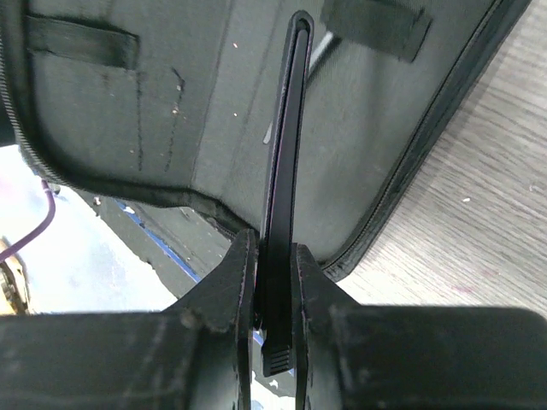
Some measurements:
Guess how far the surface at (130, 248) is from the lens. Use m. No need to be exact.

Roughly 0.37 meters.

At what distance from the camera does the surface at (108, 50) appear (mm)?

Its depth is about 173 millimeters.

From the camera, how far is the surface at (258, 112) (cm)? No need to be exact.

That's 20 centimeters.

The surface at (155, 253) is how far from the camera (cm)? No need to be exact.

Roughly 33 centimeters.

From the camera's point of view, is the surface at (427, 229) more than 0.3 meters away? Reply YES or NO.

NO

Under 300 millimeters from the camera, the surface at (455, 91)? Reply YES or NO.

YES

